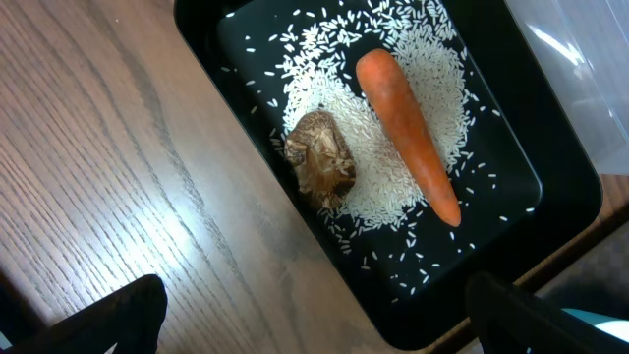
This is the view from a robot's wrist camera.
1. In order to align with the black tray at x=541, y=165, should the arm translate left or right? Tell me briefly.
Right, I think.
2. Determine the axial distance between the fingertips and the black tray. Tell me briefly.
About 15.8 cm.
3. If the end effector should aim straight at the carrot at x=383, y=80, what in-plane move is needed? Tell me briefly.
Roughly 4.4 cm to the right and 3.8 cm up.
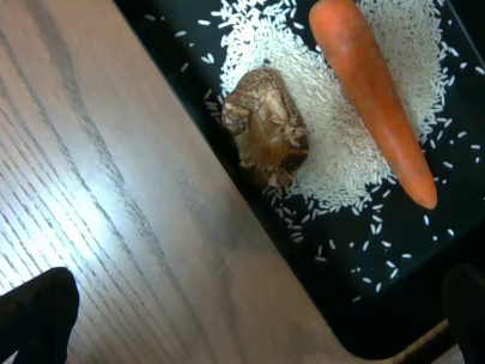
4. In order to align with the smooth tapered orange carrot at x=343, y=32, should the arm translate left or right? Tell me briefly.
Right, I think.
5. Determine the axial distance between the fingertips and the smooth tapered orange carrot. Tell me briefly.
About 14.5 cm.
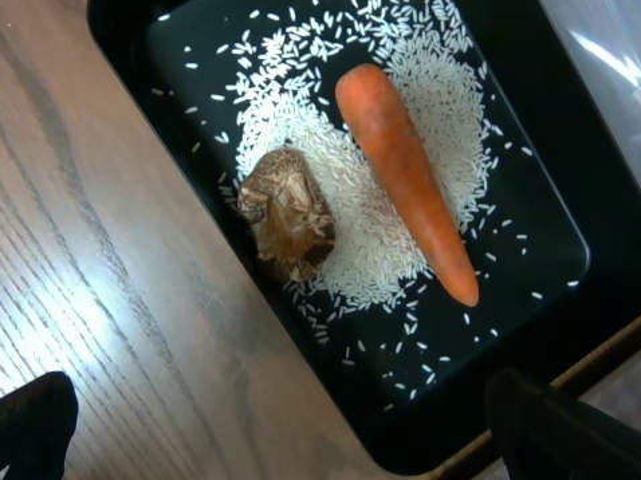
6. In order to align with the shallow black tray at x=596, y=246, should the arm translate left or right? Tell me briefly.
Right, I think.
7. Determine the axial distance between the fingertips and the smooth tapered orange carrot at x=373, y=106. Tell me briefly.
About 14.5 cm.
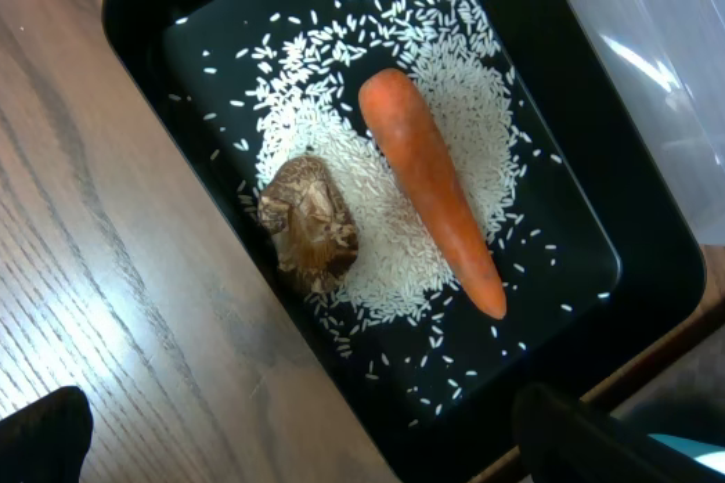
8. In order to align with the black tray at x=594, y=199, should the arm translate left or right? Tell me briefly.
Right, I think.
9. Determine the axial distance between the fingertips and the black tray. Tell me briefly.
About 16.8 cm.
